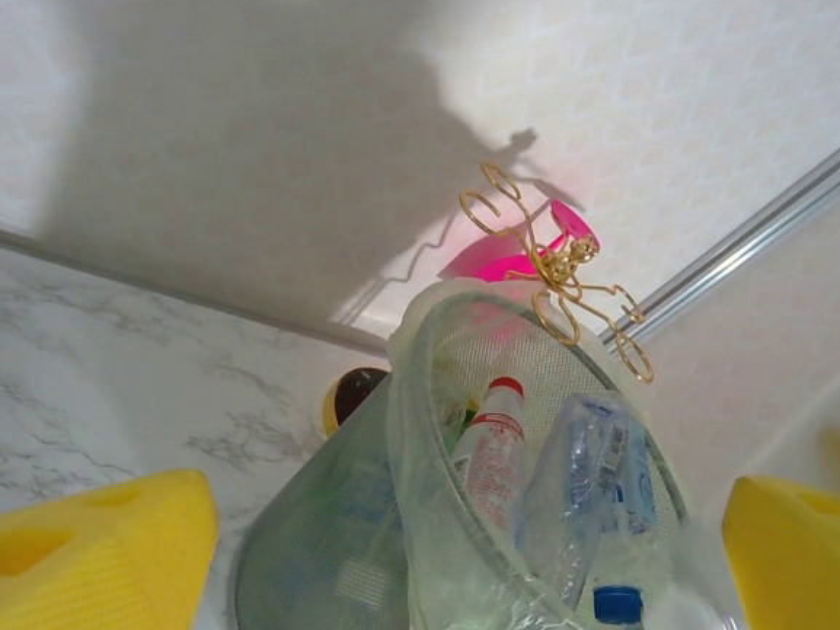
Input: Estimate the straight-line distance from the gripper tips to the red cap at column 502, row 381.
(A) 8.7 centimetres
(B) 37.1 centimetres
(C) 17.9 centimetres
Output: (B)
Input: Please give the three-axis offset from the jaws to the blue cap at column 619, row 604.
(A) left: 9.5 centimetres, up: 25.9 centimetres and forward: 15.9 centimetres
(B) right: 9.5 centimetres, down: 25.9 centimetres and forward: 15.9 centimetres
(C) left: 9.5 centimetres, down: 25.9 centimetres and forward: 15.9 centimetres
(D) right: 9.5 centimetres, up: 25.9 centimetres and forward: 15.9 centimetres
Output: (B)
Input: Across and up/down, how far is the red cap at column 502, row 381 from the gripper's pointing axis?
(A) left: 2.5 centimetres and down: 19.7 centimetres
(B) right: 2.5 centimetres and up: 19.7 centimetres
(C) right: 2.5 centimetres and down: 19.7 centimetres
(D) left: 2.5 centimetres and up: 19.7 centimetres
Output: (C)
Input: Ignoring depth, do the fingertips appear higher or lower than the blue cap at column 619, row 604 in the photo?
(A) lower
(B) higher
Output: (B)
